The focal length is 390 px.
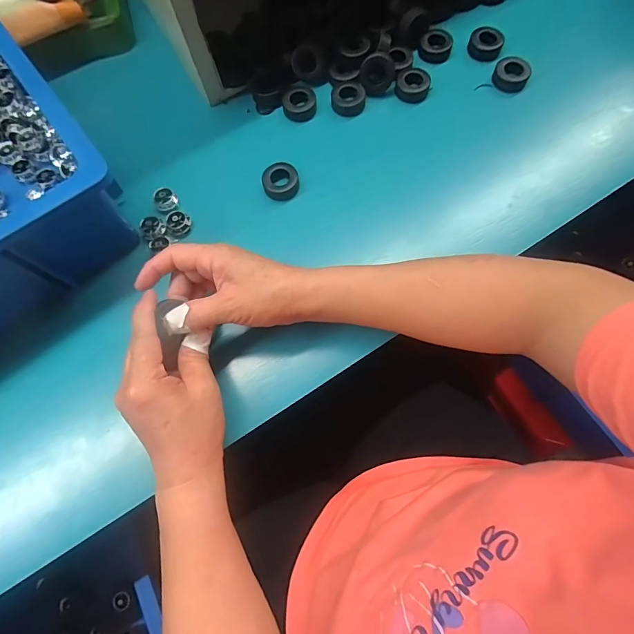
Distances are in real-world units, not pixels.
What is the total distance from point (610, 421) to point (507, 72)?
422 millimetres

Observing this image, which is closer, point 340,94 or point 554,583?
point 554,583

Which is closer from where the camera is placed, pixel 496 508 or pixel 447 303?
pixel 496 508

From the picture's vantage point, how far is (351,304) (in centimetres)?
31.2

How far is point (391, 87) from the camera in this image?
46.2 centimetres

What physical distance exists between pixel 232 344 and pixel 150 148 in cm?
25.8

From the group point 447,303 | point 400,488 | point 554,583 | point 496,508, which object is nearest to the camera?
point 554,583

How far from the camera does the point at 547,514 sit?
23.4 cm

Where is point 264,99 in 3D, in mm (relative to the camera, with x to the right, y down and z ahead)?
(-61, -256, 458)

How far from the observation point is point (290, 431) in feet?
1.883

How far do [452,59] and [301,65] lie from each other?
193 mm

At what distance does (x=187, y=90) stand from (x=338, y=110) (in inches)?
7.39

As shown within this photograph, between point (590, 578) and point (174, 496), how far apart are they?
254mm

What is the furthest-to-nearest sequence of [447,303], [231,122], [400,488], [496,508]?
[231,122] > [400,488] > [447,303] > [496,508]

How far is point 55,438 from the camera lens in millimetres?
348

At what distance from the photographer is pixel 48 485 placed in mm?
335

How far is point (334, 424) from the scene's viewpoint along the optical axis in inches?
22.35

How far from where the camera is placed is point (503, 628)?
0.205m

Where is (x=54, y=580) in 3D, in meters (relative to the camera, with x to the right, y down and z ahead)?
(-0.356, 0.358, 0.529)

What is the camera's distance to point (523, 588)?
0.213 meters

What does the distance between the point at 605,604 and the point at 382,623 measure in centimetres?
13.9

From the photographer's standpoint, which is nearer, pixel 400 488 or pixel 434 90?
pixel 400 488

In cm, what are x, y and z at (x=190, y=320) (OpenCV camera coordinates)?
(-9.8, 0.3, 30.2)
